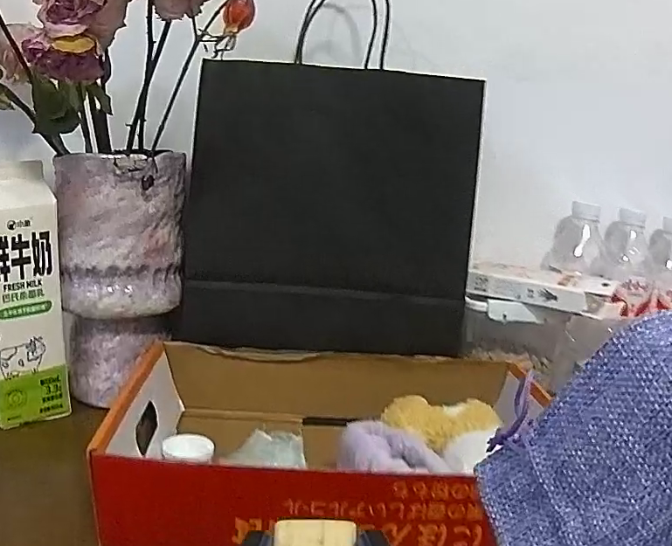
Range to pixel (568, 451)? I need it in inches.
6.9
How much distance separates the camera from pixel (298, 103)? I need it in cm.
56.2
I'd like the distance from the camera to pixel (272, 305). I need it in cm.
58.5
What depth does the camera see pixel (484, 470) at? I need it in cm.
19.9
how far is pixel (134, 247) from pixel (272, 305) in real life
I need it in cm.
13.4
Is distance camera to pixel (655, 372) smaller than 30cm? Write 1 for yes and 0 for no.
1
